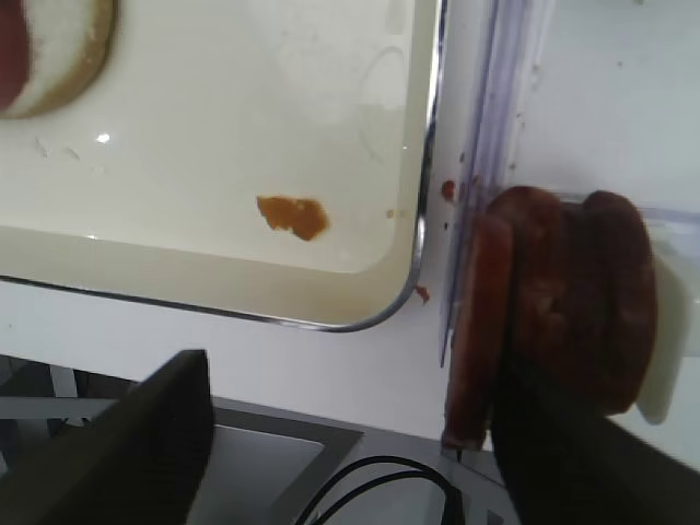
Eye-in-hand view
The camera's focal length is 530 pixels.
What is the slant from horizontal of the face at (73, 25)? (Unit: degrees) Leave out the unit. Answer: 6
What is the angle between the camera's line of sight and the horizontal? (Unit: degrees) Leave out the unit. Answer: 61
